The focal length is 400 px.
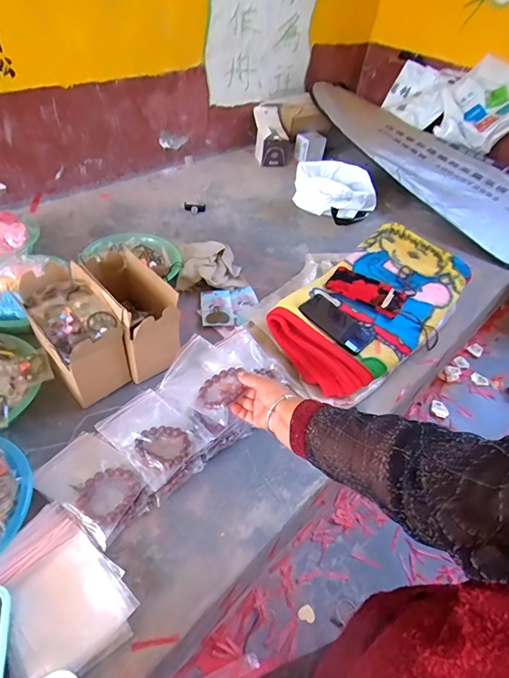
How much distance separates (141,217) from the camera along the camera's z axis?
4.210ft

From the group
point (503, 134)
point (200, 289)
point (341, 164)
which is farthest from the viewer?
point (503, 134)

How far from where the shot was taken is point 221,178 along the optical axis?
1.52 metres

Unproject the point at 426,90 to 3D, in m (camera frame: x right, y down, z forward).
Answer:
(0.842, -1.220, 1.968)

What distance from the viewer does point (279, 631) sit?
0.71 metres

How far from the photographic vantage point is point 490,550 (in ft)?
0.72

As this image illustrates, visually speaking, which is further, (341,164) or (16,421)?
(341,164)

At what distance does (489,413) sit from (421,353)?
0.35 meters

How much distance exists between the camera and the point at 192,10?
1.30 metres

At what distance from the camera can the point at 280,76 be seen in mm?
1795

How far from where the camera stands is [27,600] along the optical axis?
1.727 ft

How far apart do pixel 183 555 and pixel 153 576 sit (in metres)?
0.05

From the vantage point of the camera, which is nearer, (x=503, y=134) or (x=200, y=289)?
(x=200, y=289)

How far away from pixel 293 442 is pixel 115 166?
4.151 feet

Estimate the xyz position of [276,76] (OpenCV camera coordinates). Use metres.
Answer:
(0.093, -1.130, 1.726)

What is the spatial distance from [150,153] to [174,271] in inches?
29.73

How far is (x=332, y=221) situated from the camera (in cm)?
136.5

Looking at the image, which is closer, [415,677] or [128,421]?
[415,677]

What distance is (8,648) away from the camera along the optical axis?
505 mm

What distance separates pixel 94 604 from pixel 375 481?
416 mm

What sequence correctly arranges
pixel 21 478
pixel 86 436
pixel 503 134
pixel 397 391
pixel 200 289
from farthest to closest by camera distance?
1. pixel 503 134
2. pixel 200 289
3. pixel 397 391
4. pixel 86 436
5. pixel 21 478

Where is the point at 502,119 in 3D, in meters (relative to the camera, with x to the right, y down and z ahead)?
(1.023, -0.907, 1.661)

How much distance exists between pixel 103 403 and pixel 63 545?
27.3 cm
